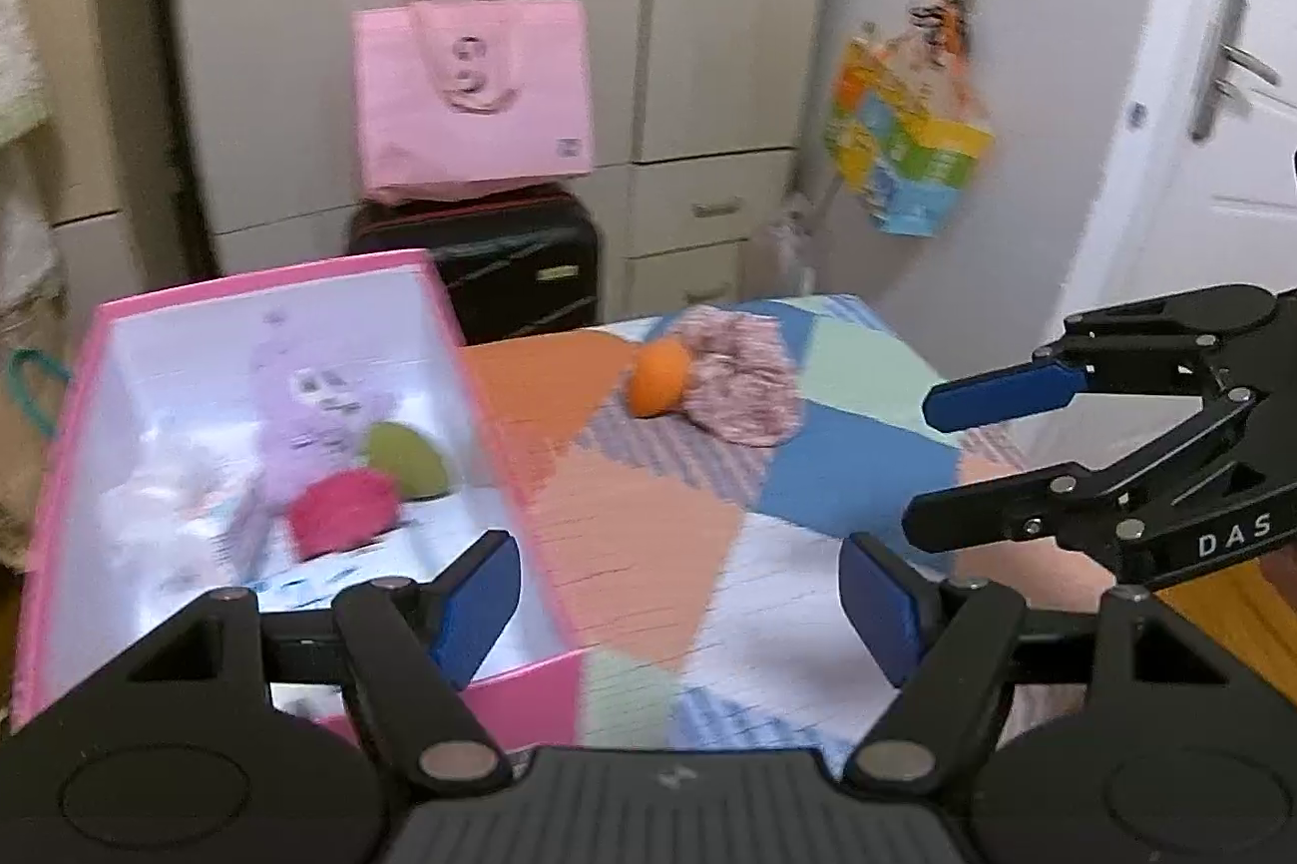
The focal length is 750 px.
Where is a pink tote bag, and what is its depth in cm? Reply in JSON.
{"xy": [475, 95], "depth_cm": 90.1}
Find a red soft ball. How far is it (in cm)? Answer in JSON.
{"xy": [340, 515], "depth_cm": 33.0}
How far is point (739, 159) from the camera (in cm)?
130.8
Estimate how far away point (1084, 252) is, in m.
0.83
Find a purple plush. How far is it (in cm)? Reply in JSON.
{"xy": [305, 404], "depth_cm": 37.6}
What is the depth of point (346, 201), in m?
1.00
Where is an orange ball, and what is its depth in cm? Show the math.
Pixel: (661, 377)
Edge pixels: (643, 418), (676, 337)
Size in the image = sqrt((676 - 643)**2 + (418 - 337)**2) = 87 px
Physical size ~ 5.5 cm
Distance from the camera = focal length * physical size / size in the image = 750 * 5.5 / 87 = 47.4 cm
